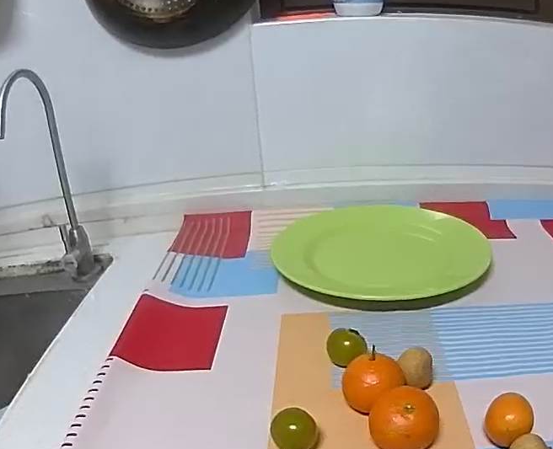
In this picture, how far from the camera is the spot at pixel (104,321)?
Estimated at 18.2in.
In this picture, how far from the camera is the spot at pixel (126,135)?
Estimated at 25.0in.
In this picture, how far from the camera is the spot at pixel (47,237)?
Estimated at 26.3in.
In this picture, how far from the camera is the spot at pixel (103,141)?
Estimated at 25.1in.
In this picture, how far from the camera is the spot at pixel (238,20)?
Estimated at 22.2in.
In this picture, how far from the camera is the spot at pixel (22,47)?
Estimated at 23.4in.
